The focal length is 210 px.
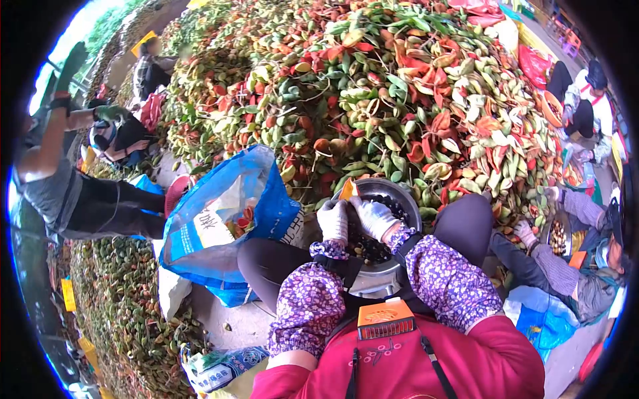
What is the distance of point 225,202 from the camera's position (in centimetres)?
77.7

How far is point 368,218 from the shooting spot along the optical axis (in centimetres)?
45.2

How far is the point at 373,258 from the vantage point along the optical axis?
2.496ft

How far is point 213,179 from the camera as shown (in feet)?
1.572

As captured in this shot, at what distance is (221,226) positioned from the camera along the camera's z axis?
0.609 metres

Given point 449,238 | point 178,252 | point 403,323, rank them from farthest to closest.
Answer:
point 178,252 > point 449,238 > point 403,323

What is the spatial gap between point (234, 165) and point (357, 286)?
25.76 inches

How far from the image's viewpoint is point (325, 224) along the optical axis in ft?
1.531

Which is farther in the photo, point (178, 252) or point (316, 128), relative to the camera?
point (316, 128)

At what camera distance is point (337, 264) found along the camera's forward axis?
0.413 metres

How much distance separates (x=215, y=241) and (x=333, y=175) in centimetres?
52.5

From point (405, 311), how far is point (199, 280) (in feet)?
1.627

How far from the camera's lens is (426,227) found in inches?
27.85

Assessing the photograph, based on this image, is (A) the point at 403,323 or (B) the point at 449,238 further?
(B) the point at 449,238

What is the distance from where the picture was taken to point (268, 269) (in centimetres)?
44.7

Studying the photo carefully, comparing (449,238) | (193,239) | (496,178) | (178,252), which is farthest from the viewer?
(496,178)

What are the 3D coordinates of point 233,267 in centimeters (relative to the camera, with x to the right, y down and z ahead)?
(-25.7, 16.2, 51.5)

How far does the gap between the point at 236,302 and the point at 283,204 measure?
0.592 m

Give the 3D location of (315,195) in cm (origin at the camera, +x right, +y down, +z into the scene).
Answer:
(-4.0, -5.5, 84.5)

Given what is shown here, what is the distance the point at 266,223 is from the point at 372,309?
33.0 cm

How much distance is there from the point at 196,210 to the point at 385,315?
0.528 metres

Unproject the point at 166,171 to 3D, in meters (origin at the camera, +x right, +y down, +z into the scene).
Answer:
(-1.272, -0.303, 1.260)

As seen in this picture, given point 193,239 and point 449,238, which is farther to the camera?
point 193,239
